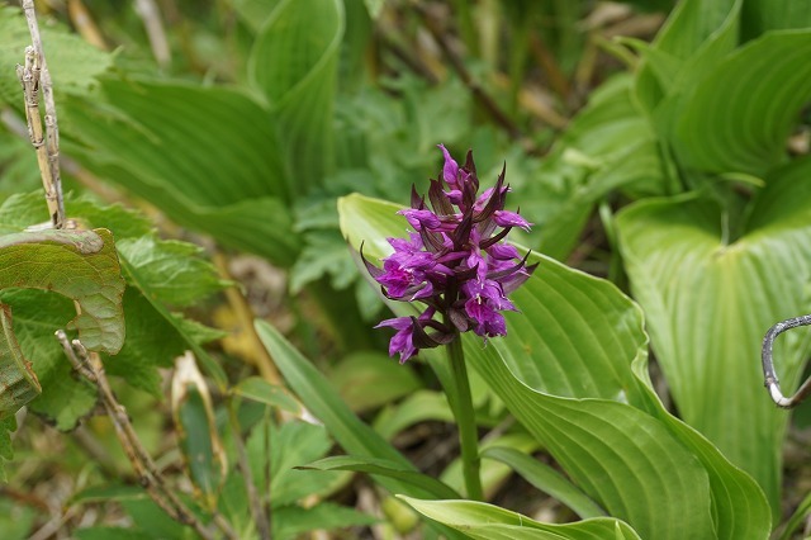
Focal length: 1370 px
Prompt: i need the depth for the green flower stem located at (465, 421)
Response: 36.8 cm.

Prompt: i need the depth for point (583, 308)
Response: 38.6 cm.

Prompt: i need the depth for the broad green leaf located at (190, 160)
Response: 55.7 cm.

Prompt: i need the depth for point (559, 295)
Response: 38.4 cm.

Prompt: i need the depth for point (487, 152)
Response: 53.6 cm.

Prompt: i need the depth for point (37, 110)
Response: 36.0 cm.

